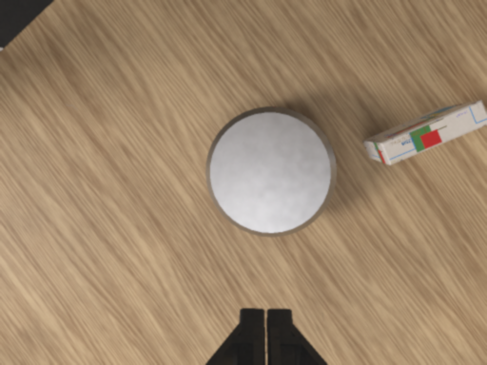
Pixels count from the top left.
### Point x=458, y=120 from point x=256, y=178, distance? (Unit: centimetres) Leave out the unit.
11.7

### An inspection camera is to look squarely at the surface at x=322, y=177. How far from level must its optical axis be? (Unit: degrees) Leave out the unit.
90

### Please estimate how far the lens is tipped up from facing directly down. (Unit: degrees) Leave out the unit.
11

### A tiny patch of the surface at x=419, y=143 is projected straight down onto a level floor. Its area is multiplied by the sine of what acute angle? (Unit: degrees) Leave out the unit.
90

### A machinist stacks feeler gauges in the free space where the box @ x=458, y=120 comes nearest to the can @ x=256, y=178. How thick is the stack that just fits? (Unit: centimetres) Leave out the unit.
2.2

